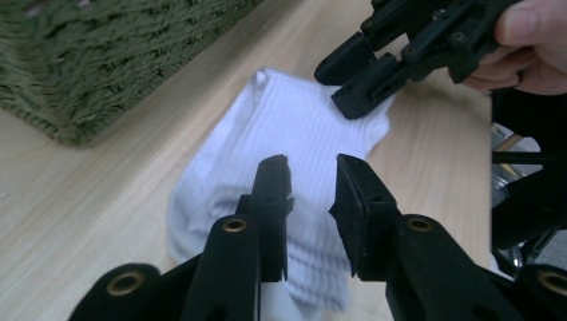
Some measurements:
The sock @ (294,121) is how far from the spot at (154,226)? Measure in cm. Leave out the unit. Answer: 9.1
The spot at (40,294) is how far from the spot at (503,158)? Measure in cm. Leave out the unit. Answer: 140.3
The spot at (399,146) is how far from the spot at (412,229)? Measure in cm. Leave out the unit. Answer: 14.8
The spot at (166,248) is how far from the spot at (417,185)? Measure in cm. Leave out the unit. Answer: 15.7
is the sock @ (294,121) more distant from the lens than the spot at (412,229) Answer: yes
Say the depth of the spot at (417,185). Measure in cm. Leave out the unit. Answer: 19.3
